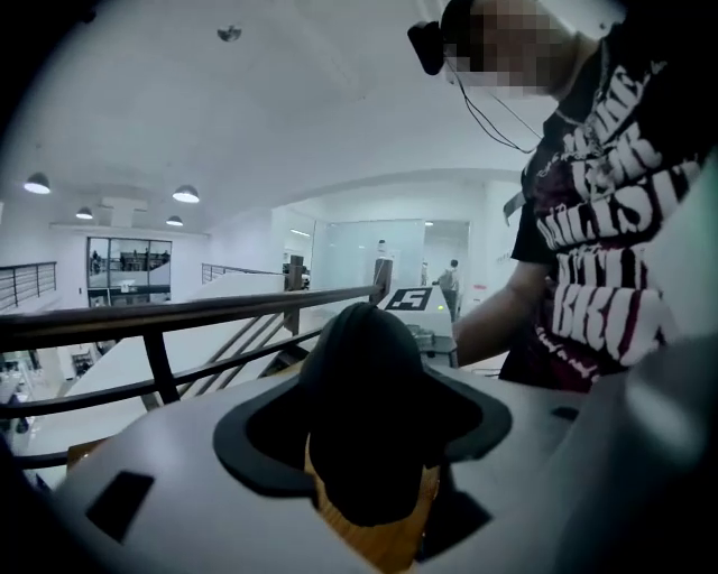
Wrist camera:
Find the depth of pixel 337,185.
~1.978 meters
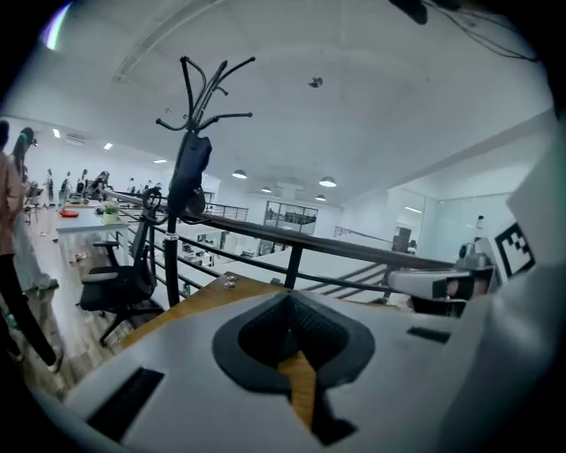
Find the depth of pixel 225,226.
~0.793 meters
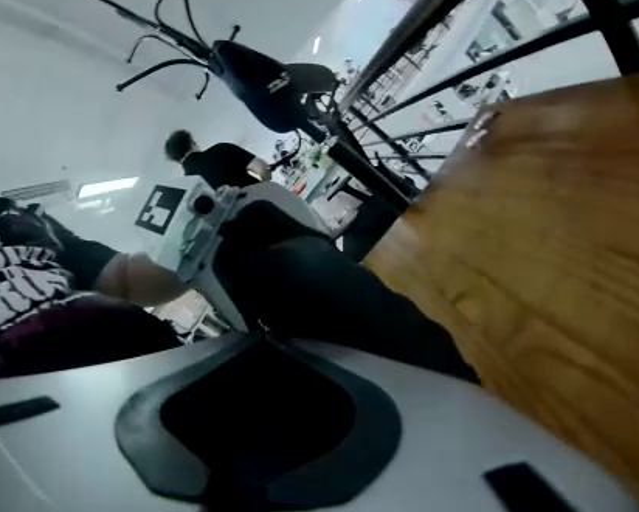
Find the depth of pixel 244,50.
~0.369 meters
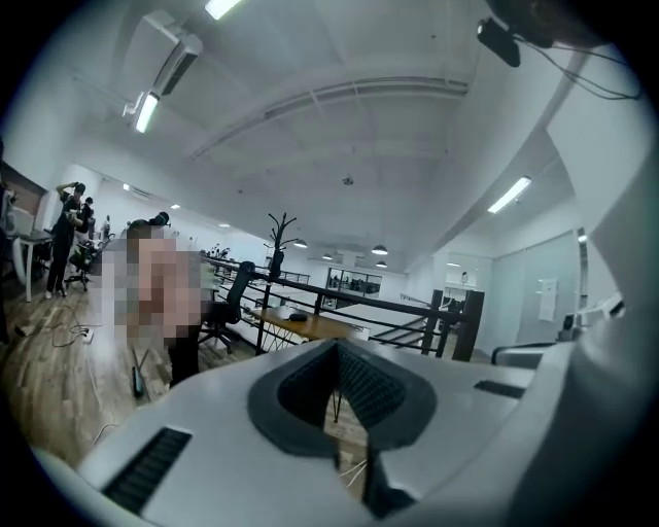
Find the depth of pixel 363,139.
~2.405 meters
